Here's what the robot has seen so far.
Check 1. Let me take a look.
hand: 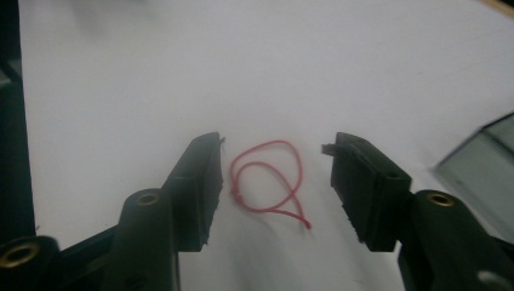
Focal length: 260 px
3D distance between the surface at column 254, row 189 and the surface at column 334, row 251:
55mm
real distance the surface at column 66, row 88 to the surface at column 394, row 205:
214mm
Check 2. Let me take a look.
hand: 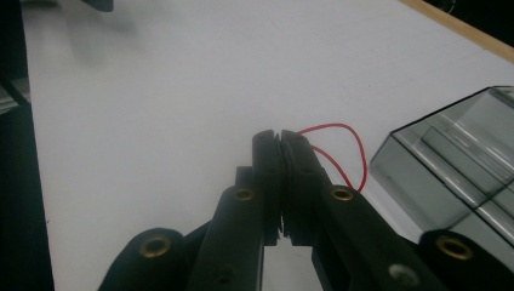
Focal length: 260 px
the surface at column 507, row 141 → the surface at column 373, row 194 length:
133mm
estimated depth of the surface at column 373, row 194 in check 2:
192mm
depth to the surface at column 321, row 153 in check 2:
210mm
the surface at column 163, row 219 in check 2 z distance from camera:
166mm
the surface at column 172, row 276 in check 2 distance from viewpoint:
54mm
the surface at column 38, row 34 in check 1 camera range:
217mm
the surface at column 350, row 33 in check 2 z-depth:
335mm
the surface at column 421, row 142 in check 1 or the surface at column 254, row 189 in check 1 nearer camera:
the surface at column 254, row 189 in check 1
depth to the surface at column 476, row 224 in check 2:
141mm
